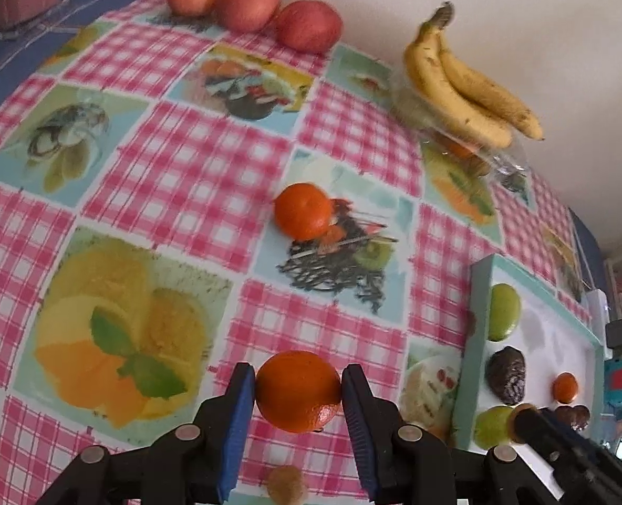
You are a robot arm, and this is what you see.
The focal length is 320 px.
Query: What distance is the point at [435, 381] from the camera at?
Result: 0.219 m.
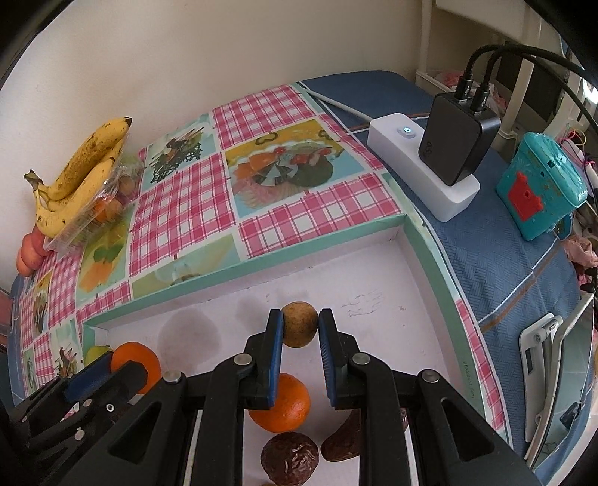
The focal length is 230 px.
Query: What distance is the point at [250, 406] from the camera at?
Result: 0.066 m.
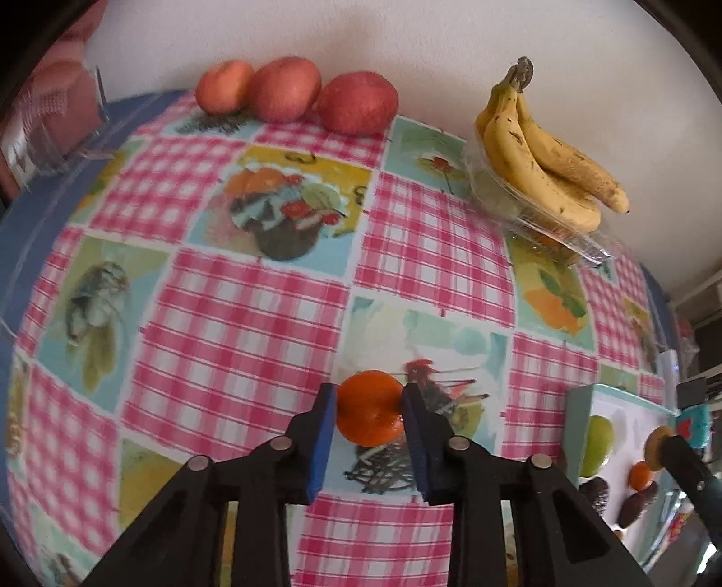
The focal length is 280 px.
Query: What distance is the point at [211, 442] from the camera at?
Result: 0.124 m.
